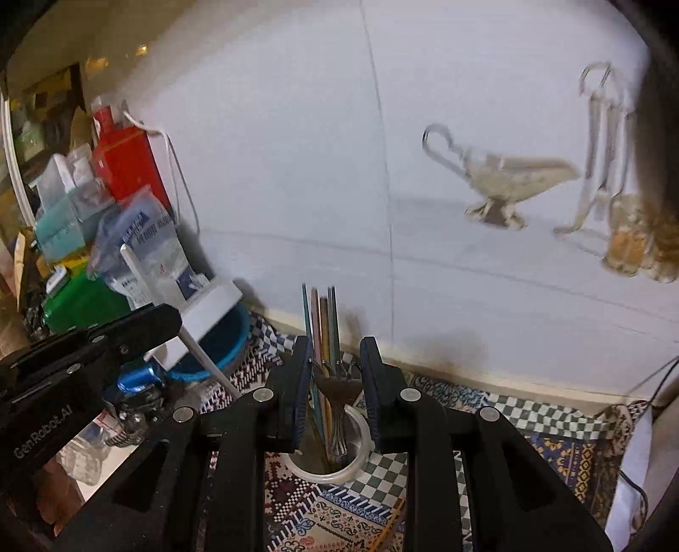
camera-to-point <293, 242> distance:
328mm
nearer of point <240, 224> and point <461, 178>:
Point <461, 178>
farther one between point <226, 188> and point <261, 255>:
Point <261, 255>
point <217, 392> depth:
388mm
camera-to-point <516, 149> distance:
142mm
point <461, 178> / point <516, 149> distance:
54mm
